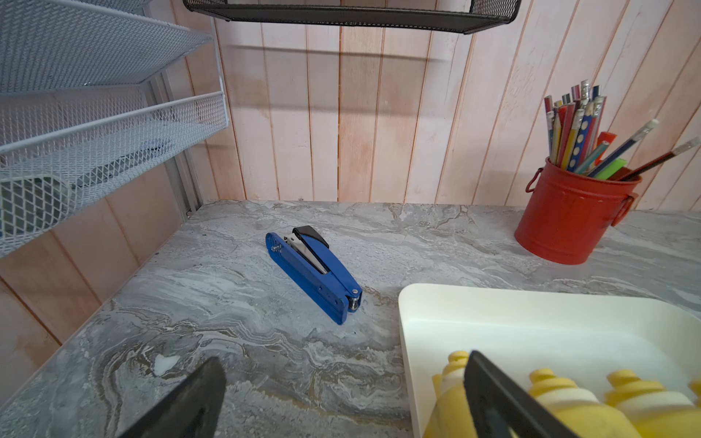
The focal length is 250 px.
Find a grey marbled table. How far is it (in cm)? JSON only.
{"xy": [227, 310], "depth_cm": 26.3}
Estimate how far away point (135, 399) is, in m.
0.194
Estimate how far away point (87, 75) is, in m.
0.260
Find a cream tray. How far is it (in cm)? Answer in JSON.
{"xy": [493, 314], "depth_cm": 24.8}
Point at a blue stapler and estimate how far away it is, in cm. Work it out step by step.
Position in the image: (313, 277)
Edge pixels: (298, 285), (332, 252)
Apparent size = √((332 − 298)² + (285 − 252)²) = 47 px
Real size ≈ 5.3 cm
Distance = focal length × real size ÷ apparent size = 250 × 5.3 ÷ 47 = 28.2 cm
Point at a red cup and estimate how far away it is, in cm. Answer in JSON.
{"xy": [569, 223], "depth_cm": 31.5}
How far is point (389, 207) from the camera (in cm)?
45.3
